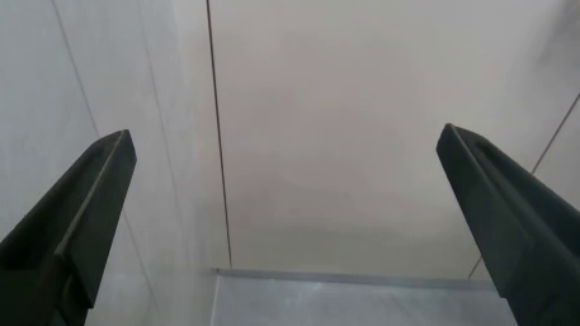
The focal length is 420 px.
What distance separates the pale cabinet panel at (x=362, y=91) from the camera, in mm?
Answer: 593 mm
How far is the surface at (x=537, y=53) from me, looking through this camera, in mm?
Answer: 562 mm
I'd like the distance from the camera to the surface at (x=293, y=117). Answer in mm.
Answer: 618 mm
The surface at (x=375, y=135) is how far from the pale cabinet panel at (x=362, y=91), in mm?
Answer: 87 mm
What's the depth of the surface at (x=375, y=135) in this frame, in mm?
Answer: 651 mm
